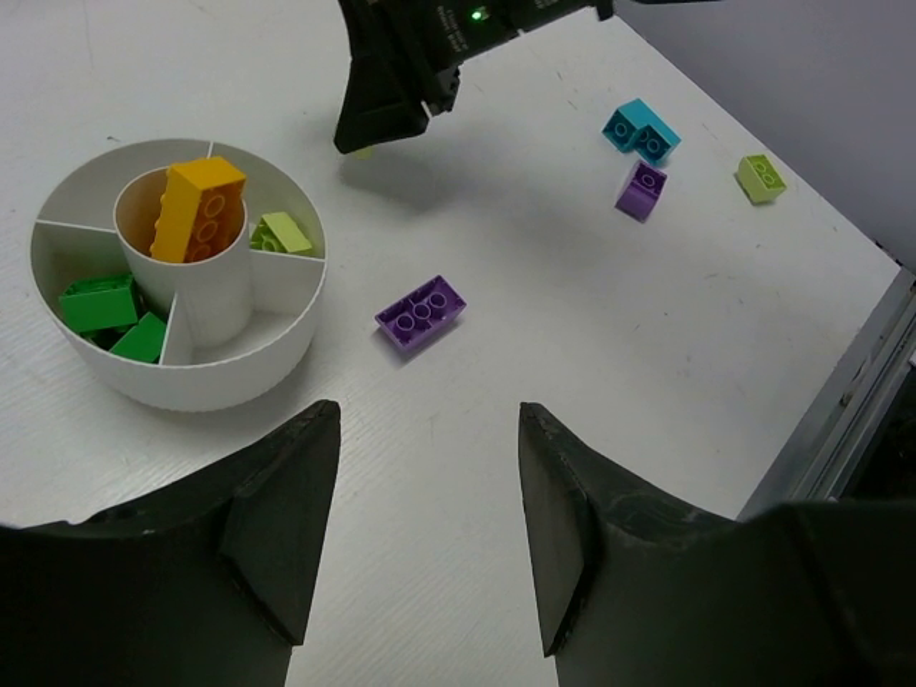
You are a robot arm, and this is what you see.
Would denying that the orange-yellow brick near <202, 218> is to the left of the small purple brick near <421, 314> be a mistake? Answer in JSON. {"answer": "yes"}
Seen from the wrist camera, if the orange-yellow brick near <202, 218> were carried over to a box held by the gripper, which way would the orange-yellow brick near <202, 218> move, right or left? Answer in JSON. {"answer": "right"}
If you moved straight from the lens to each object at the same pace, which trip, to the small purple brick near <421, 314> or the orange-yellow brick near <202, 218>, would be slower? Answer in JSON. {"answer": "the small purple brick"}
